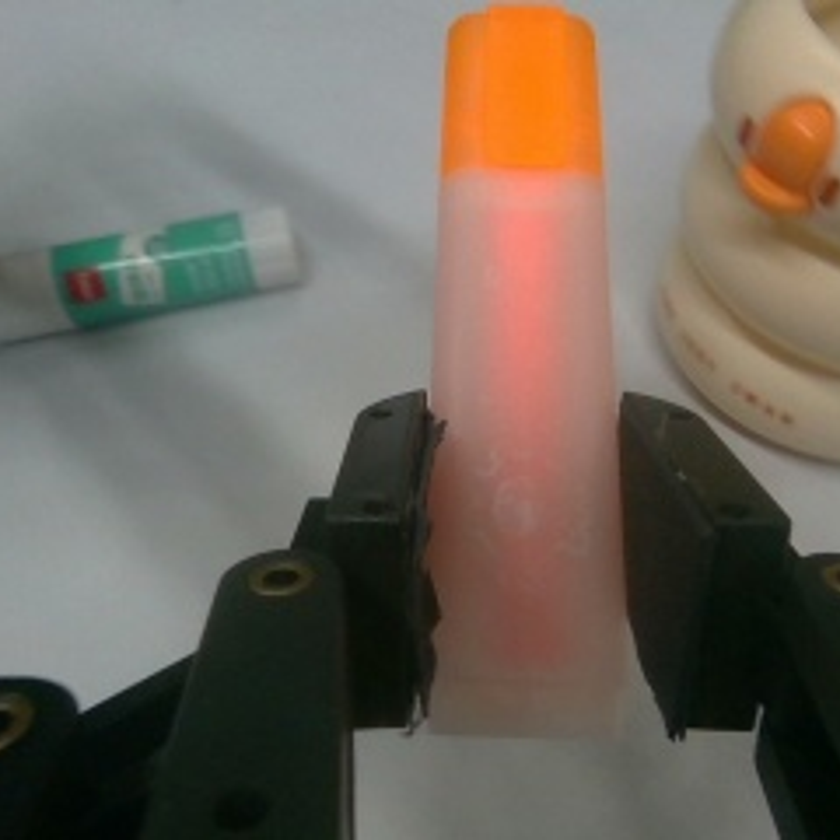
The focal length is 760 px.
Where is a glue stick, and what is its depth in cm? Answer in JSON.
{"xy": [117, 278], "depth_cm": 22.4}
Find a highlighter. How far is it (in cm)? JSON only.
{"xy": [523, 498], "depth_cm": 8.2}
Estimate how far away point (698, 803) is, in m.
0.158
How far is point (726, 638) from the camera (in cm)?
7.4
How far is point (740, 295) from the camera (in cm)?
17.8
